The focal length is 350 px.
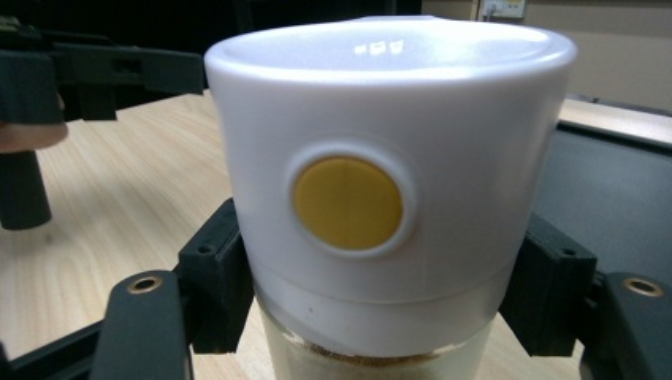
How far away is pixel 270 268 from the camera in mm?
69

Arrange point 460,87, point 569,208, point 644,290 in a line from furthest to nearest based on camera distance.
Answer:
point 569,208
point 644,290
point 460,87

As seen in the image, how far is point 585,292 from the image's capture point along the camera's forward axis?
7.1cm

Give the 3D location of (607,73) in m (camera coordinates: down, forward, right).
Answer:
(-0.441, 1.299, 1.034)

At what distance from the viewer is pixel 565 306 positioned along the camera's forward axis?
0.072 metres

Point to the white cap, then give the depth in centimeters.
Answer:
(381, 159), 4.9 centimeters

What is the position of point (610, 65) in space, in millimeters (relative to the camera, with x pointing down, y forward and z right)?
(-466, 1283, 1033)

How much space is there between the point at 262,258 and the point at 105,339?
28 millimetres

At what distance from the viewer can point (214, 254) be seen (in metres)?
0.071

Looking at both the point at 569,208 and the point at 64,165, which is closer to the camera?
the point at 569,208

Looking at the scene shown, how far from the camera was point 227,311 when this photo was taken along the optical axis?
0.245ft

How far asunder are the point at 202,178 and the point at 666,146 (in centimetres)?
46.9

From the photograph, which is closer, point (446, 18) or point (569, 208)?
point (569, 208)

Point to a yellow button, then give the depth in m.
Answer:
(346,203), 0.053 m

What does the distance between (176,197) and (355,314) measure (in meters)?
0.279

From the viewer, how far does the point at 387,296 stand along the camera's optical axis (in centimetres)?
6.2

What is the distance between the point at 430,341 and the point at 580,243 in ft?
0.738

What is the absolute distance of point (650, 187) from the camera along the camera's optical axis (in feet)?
0.947

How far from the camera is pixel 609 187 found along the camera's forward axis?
0.290 m
